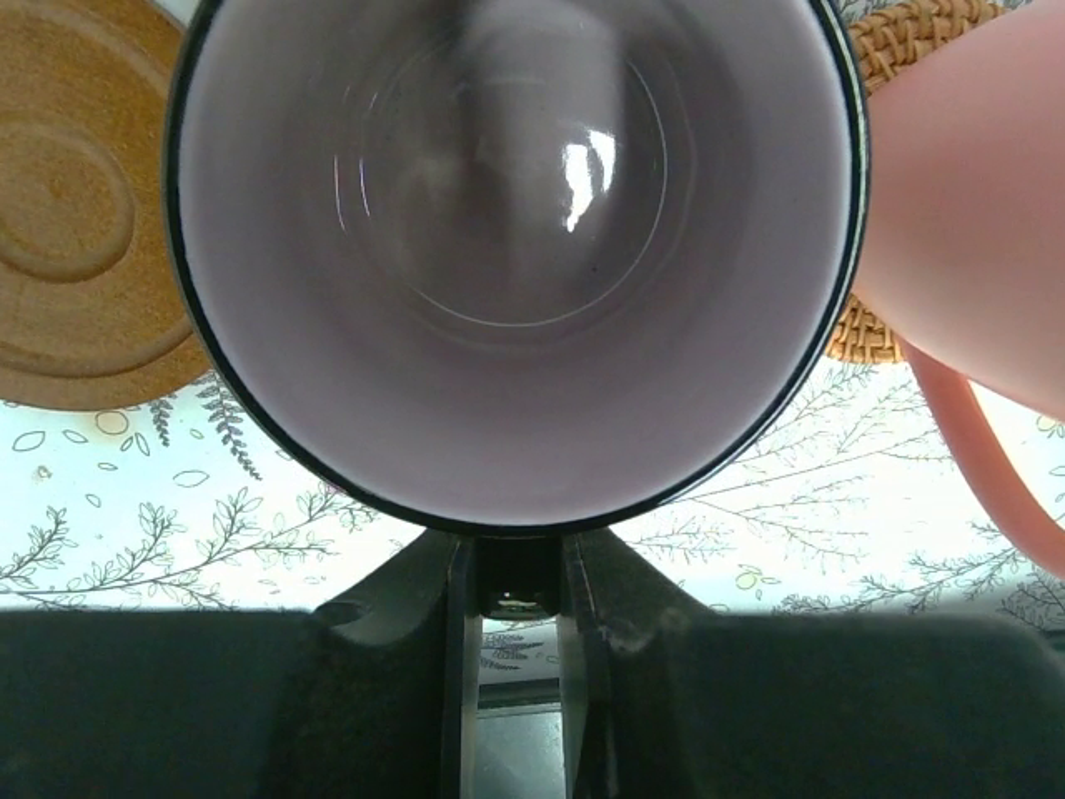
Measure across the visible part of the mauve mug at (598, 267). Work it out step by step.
Real size ≈ 8.6 cm
Edge pixels: (177, 267), (854, 267)
Size in the image = 854 - 177 = 677 px
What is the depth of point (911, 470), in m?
0.223
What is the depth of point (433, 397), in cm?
10.9
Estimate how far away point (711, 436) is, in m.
0.095
